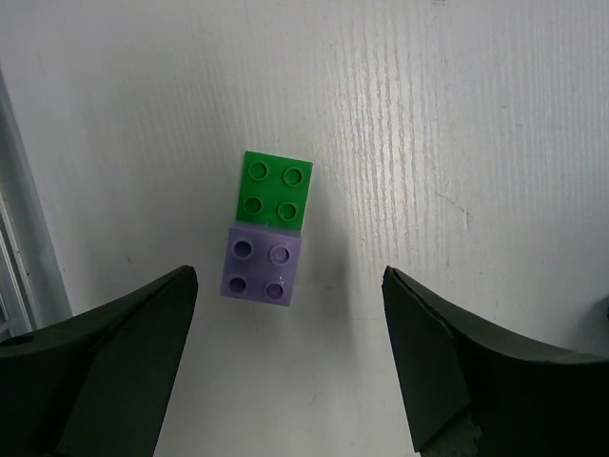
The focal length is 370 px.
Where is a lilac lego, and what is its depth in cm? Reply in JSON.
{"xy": [261, 261], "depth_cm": 16.1}
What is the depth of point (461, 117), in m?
0.178
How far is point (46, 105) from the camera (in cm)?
17.2
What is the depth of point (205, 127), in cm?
17.6
